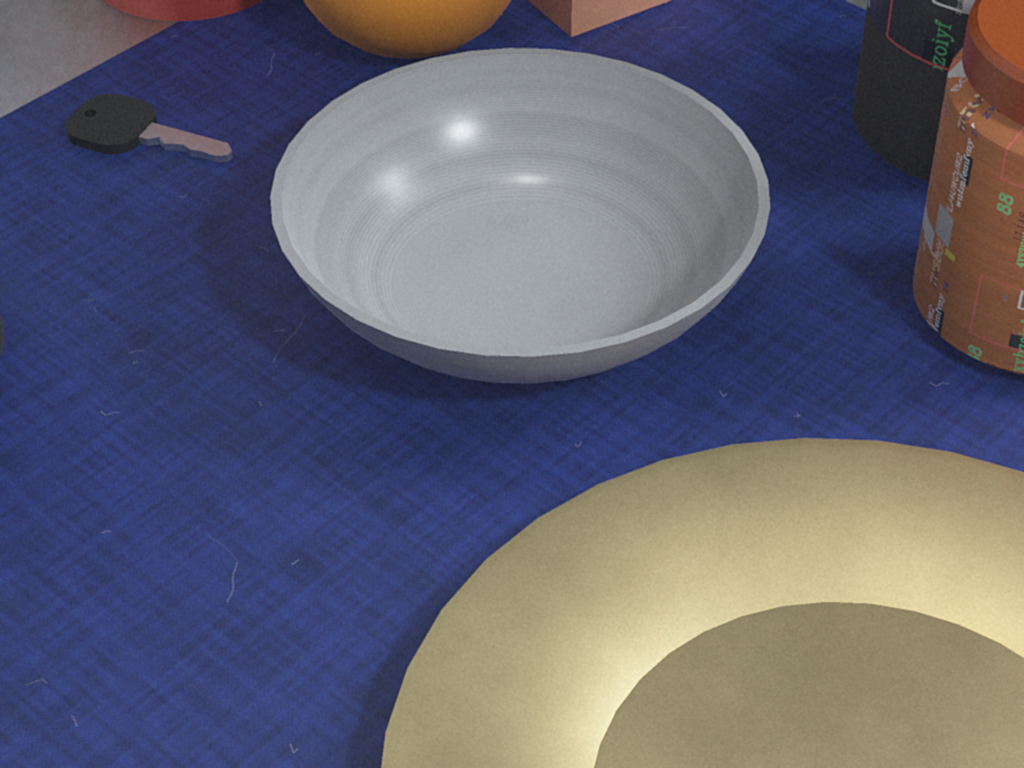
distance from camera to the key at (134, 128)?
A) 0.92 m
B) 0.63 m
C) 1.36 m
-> B
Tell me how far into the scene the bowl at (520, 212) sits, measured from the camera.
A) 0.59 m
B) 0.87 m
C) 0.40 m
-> A
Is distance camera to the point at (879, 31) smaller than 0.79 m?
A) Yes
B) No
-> A
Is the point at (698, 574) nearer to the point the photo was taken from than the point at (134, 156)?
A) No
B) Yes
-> B
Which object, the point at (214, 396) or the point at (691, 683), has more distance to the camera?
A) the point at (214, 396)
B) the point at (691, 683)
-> A
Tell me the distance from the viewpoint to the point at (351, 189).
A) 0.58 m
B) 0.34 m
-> A
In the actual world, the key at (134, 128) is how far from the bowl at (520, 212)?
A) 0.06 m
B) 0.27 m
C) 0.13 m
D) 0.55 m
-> C
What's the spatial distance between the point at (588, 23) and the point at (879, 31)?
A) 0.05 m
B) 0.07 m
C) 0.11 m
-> C
